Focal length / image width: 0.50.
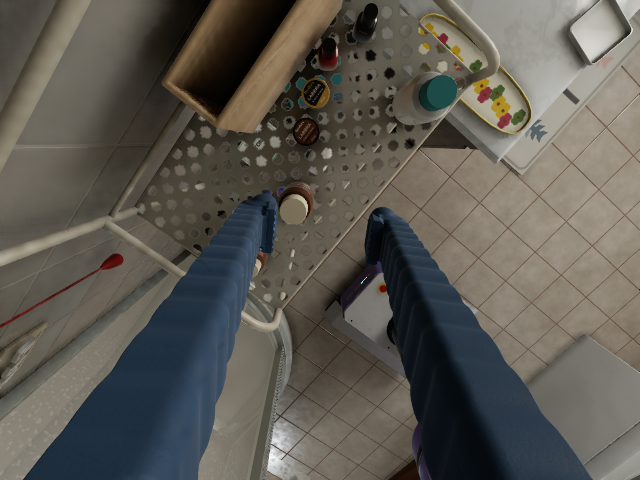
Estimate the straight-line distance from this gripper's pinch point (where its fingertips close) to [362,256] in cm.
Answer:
139.0

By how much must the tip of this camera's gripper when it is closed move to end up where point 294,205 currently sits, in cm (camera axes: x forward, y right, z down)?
(8.1, -3.1, -2.9)

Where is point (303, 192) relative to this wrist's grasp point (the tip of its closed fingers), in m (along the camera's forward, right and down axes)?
(0.109, -0.022, -0.048)

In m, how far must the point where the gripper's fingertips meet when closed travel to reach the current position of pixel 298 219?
0.09

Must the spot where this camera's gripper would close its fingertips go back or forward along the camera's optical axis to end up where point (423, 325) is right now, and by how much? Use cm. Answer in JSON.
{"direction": "back", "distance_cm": 18.2}

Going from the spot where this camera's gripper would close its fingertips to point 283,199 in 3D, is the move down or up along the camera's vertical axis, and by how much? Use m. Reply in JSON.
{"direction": "up", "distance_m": 0.038}

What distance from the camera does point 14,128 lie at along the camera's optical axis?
0.671 feet

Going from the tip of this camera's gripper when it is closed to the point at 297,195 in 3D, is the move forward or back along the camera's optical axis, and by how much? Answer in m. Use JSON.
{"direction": "forward", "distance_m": 0.100}

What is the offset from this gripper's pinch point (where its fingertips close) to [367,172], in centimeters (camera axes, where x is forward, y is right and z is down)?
(18.4, 6.8, -8.8)

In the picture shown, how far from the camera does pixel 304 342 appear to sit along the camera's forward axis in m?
1.81

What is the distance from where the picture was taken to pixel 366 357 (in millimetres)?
1837

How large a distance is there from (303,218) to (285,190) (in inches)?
2.08

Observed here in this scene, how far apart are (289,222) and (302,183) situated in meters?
0.10

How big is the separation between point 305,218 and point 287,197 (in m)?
0.04

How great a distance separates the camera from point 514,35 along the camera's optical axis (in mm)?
715

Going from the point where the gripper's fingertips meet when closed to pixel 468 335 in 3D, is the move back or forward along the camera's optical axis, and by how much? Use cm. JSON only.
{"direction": "back", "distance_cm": 19.4}

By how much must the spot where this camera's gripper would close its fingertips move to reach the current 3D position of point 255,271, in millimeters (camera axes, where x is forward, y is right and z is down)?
(151, -89, 54)

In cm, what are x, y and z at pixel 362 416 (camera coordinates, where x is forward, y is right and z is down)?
(194.7, 24.8, 103.0)

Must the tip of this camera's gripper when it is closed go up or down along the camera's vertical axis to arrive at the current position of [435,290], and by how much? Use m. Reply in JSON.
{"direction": "down", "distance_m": 0.033}

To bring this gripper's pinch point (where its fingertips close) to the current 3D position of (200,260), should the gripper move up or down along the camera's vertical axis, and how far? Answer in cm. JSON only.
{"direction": "down", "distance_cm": 2.0}
